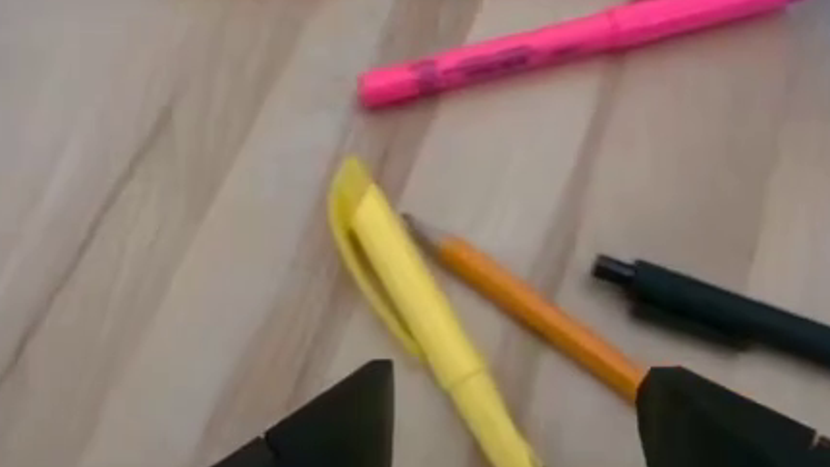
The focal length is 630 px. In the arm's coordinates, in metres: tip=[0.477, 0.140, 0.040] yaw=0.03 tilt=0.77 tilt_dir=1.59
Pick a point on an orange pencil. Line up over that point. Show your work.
Orange pencil: pixel (537, 319)
Spot straight below the gripper: (499, 419)
Error right in the image: about 0.010 m
Error up in the image: about 0.025 m
Image right, in the arm's axes = (cos(yaw), sin(yaw)) = (cos(0.03), sin(0.03)) = (1.000, 0.030)
Image up, in the arm's axes = (-sin(yaw), cos(yaw)) = (-0.030, 1.000)
Move = error right * image right + error up * image up = 0.010 * (1.000, 0.030) + 0.025 * (-0.030, 1.000) = (0.009, 0.025) m
New position = tip + move = (0.477, 0.140) + (0.009, 0.025) = (0.486, 0.165) m
Length of the move = sqrt(0.009^2 + 0.025^2) = 0.027 m
Lined up before moving (within 0.02 m)? 0.027 >= 0.02, so no
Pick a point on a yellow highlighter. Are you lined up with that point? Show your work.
Yellow highlighter: pixel (450, 359)
Spot straight below the gripper: (499, 419)
Error right in the image: about -0.012 m
Error up in the image: about 0.013 m
Image right, in the arm's axes = (cos(yaw), sin(yaw)) = (cos(0.03), sin(0.03)) = (1.000, 0.030)
Image up, in the arm's axes = (-sin(yaw), cos(yaw)) = (-0.030, 1.000)
Move = error right * image right + error up * image up = -0.012 * (1.000, 0.030) + 0.013 * (-0.030, 1.000) = (-0.012, 0.013) m
New position = tip + move = (0.477, 0.140) + (-0.012, 0.013) = (0.465, 0.153) m
Length of the move = sqrt((-0.012)^2 + 0.013^2) = 0.018 m
Lined up (within 0.02 m)? 0.018 < 0.02, so yes
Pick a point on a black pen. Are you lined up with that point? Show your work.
Black pen: pixel (817, 354)
Spot straight below the gripper: (499, 419)
Error right in the image: about 0.077 m
Error up in the image: about 0.017 m
Image right, in the arm's axes = (cos(yaw), sin(yaw)) = (cos(0.03), sin(0.03)) = (1.000, 0.030)
Image up, in the arm's axes = (-sin(yaw), cos(yaw)) = (-0.030, 1.000)
Move = error right * image right + error up * image up = 0.077 * (1.000, 0.030) + 0.017 * (-0.030, 1.000) = (0.076, 0.019) m
New position = tip + move = (0.477, 0.140) + (0.076, 0.019) = (0.553, 0.159) m
Length of the move = sqrt(0.076^2 + 0.019^2) = 0.078 m
Lined up (within 0.02 m)? 0.078 >= 0.02, so no
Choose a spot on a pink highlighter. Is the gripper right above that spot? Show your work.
Pink highlighter: pixel (583, 37)
Spot straight below the gripper: (499, 419)
Error right in the image: about 0.026 m
Error up in the image: about 0.107 m
Image right, in the arm's axes = (cos(yaw), sin(yaw)) = (cos(0.03), sin(0.03)) = (1.000, 0.030)
Image up, in the arm's axes = (-sin(yaw), cos(yaw)) = (-0.030, 1.000)
Move = error right * image right + error up * image up = 0.026 * (1.000, 0.030) + 0.107 * (-0.030, 1.000) = (0.023, 0.108) m
New position = tip + move = (0.477, 0.140) + (0.023, 0.108) = (0.500, 0.248) m
Length of the move = sqrt(0.023^2 + 0.108^2) = 0.110 m
Lined up (within 0.02 m)? 0.110 >= 0.02, so no
